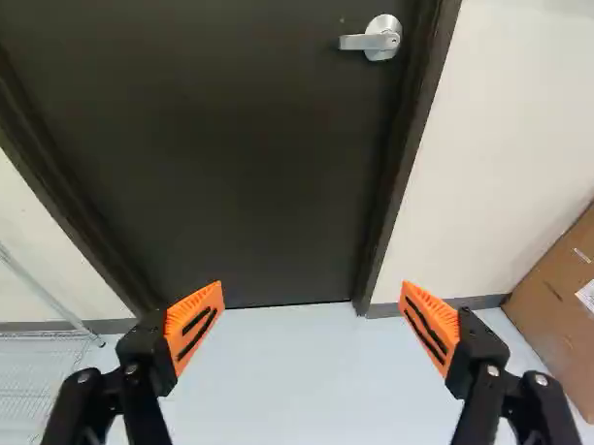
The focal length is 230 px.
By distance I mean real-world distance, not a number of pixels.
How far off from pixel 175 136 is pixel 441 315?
710 millimetres

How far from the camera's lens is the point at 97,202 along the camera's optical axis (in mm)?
723

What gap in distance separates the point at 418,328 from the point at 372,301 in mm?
921

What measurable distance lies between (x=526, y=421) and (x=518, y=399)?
0.033 feet

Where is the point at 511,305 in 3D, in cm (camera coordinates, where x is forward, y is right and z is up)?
(99.8, 100.3, -38.9)

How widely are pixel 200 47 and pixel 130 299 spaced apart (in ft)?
2.80

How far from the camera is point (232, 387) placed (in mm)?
808

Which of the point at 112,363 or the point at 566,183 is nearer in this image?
the point at 566,183

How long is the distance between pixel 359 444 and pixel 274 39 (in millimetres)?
1127

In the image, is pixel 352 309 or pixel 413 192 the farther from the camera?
pixel 352 309

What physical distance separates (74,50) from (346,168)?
2.284ft

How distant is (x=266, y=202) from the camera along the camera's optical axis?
0.76 metres

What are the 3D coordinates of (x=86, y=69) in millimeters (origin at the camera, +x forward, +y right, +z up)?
(553, -480, 350)

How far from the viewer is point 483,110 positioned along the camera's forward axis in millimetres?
539

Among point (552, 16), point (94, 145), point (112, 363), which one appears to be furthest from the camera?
point (112, 363)

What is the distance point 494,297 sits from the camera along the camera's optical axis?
39.86 inches

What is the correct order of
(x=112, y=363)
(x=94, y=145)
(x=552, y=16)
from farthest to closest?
(x=112, y=363)
(x=94, y=145)
(x=552, y=16)

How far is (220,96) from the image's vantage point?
58.3 centimetres

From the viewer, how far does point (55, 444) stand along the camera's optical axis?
0.242 feet

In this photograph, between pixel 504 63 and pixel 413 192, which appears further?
pixel 413 192

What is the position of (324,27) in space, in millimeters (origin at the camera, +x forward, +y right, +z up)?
(508, 60, 415)

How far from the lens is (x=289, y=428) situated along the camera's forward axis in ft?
2.31

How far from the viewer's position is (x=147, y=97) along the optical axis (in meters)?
0.59
